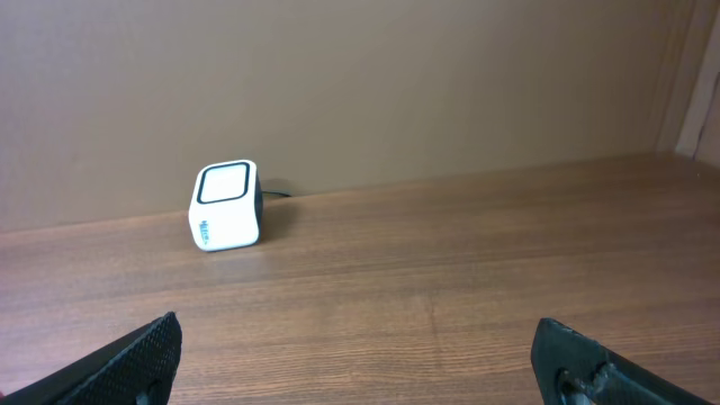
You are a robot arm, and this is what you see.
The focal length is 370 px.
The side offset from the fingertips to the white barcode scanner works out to 7 in to the left.
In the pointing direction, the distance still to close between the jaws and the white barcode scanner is 15 in.
